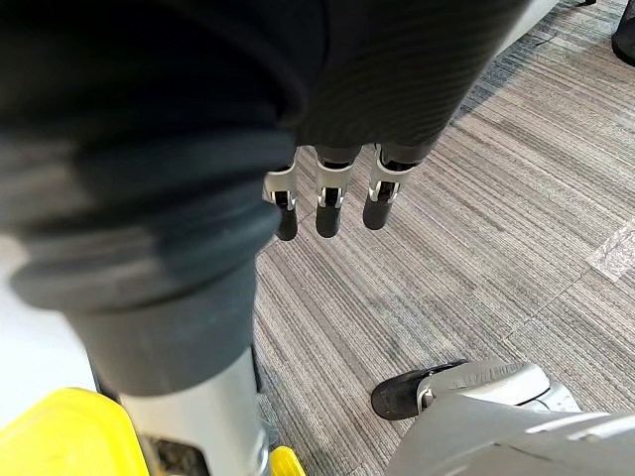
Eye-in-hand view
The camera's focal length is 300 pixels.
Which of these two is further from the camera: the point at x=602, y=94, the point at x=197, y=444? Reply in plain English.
Comparing how far the point at x=602, y=94 and the point at x=197, y=444 are from the camera, the farther is the point at x=602, y=94.
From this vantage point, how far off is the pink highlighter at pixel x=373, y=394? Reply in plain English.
I can't find the pink highlighter in this picture.
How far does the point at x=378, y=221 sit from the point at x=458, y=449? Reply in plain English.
Measured in 3D, the distance from the point at x=458, y=449 to the point at x=378, y=221 is 0.126 metres.
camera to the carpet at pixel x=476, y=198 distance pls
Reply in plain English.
Looking through the camera, the carpet at pixel x=476, y=198 is about 0.582 metres away.
